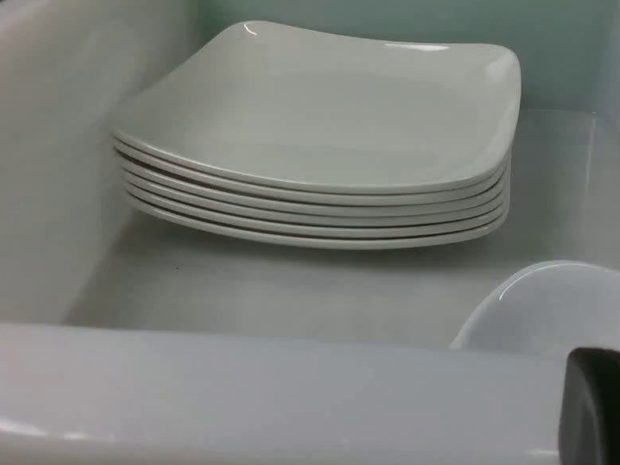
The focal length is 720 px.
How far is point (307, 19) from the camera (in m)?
0.610
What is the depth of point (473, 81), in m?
0.529
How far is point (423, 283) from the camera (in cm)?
41.4
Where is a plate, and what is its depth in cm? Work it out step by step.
Location: (302, 109)
Endpoints: (143, 91), (515, 130)
Apparent size = sqrt((515 - 143)**2 + (130 - 91)**2) = 374 px
Real size ~ 24.4 cm
Depth = focal length * real size / apparent size = 720 * 24.4 / 374 = 47.0 cm
